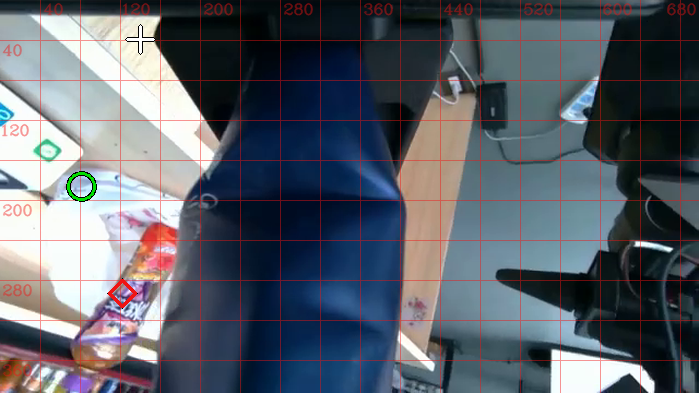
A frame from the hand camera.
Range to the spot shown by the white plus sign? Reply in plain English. Its depth is about 25.5 cm.
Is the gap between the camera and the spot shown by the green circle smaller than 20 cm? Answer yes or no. No
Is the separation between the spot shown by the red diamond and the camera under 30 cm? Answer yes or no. No
